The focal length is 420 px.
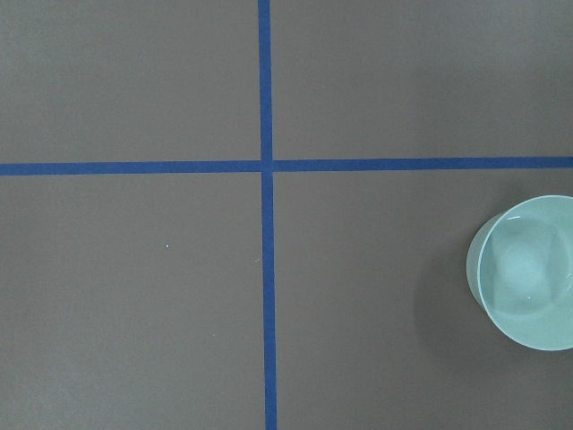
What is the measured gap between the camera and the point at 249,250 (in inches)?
14.16

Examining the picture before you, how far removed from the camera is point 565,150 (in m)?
0.366

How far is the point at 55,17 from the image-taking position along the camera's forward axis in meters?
0.352

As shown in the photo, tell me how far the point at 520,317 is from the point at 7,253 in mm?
448

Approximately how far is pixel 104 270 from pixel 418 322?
0.906 ft

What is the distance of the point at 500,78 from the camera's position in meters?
0.363

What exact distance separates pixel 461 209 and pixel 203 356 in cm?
25.9

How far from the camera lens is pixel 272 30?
0.357 m

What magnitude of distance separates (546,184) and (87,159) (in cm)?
40.0

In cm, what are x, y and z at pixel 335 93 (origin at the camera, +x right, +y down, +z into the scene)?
(4.2, -10.6, 35.9)

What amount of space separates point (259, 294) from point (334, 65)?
0.682 ft

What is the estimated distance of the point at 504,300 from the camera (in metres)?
0.365

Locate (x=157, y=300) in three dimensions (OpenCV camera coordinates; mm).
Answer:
(-111, 72, 358)

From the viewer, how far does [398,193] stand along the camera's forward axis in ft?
1.189

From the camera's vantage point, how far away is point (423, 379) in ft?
1.199

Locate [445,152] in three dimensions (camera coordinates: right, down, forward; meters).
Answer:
(0.139, -0.056, 0.363)

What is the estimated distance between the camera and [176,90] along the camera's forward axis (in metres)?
0.356

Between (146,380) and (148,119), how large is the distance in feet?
0.737
